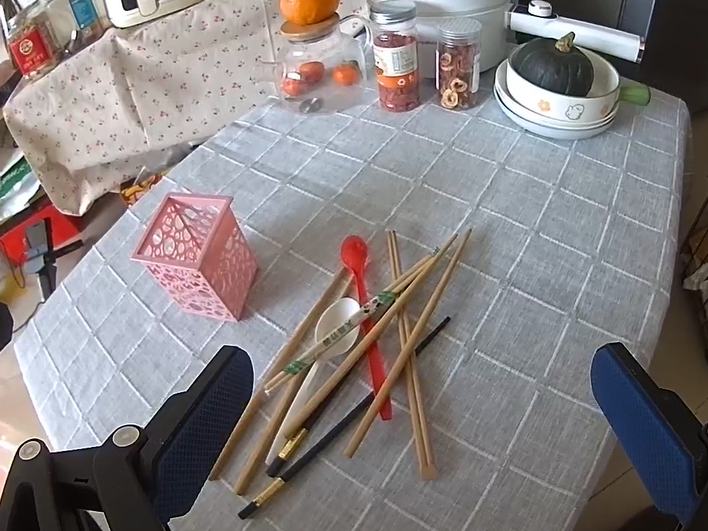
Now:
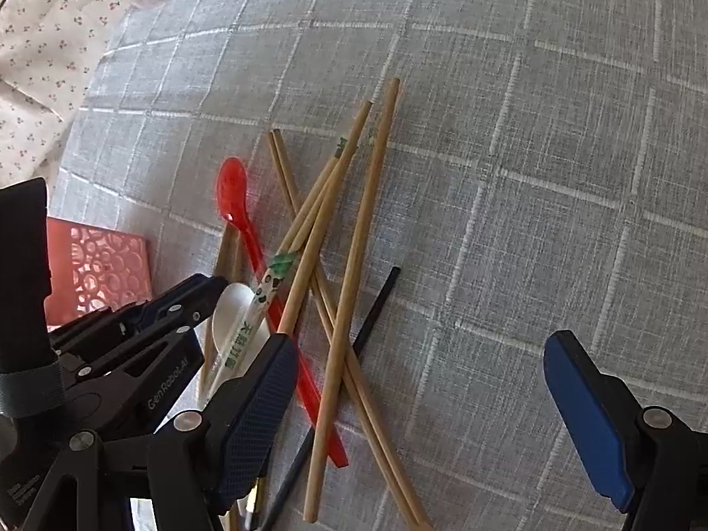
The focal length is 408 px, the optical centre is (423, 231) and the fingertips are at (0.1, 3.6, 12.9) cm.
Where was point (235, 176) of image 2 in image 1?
[355, 246]
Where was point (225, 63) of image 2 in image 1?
[357, 181]
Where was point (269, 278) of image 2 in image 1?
[375, 301]
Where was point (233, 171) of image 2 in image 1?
[354, 243]
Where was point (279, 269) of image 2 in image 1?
[383, 298]
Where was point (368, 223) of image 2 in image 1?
[440, 293]
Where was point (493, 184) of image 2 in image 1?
[506, 291]
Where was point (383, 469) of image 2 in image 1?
[414, 425]
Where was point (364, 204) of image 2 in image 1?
[441, 284]
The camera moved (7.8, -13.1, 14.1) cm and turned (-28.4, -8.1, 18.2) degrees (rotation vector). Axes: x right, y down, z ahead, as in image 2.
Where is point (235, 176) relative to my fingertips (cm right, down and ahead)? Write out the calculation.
Same point in image 1: (355, 246)
Lens distortion: too large to triangulate
Depth ≈ 21.9 cm
Right of the camera ≈ -11.0 cm
Down from the camera ≈ -3.3 cm
Offset = (right, down, depth) - fingertips = (-11.0, -3.3, 21.9) - (0.1, 3.6, 12.9) = (-11.1, -6.9, 9.0) cm
Would the fingertips close on that exact spot? no
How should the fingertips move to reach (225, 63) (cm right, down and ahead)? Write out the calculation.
Same point in image 1: (357, 181)
Lens distortion: too large to triangulate
Depth ≈ 24.9 cm
Right of the camera ≈ -14.2 cm
Down from the camera ≈ -12.0 cm
Offset = (right, down, depth) - fingertips = (-14.2, -12.0, 24.9) - (0.1, 3.6, 12.9) = (-14.3, -15.6, 12.0) cm
Would the fingertips close on that exact spot? no
